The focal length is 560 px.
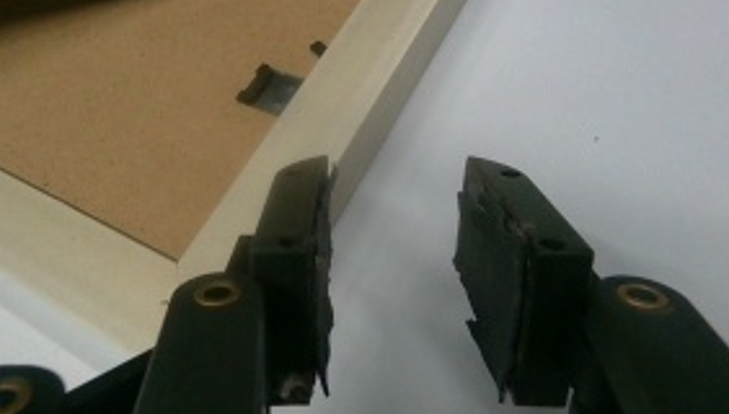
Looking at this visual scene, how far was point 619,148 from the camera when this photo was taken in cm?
15.4

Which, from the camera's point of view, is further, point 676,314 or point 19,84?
point 19,84

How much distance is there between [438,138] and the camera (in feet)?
0.538

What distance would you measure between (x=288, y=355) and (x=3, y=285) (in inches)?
4.84

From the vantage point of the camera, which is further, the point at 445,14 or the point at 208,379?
the point at 445,14

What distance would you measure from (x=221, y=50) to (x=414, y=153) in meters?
0.071

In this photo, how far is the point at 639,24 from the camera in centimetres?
17.3

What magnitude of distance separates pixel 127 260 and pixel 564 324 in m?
0.095

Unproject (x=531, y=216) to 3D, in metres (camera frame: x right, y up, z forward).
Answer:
(0.024, -0.001, 0.081)

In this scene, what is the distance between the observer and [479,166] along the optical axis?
98 millimetres

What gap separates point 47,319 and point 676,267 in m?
0.161

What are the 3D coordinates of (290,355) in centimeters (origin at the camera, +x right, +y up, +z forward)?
(-1.0, -2.0, 7.8)

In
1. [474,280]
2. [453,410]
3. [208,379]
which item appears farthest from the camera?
[453,410]

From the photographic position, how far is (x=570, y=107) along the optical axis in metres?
0.162

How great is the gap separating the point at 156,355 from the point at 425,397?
3.29 inches

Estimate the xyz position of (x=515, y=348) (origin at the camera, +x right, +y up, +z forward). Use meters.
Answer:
(0.021, -0.019, 0.080)

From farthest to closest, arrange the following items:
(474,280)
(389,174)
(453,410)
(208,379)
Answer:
(389,174)
(453,410)
(474,280)
(208,379)

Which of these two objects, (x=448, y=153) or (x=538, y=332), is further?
(x=448, y=153)

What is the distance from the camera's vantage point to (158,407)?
0.178ft

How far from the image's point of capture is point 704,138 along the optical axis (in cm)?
15.2

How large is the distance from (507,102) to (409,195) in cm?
4.2

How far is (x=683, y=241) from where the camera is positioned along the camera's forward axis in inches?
5.48

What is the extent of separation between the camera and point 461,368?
0.133m
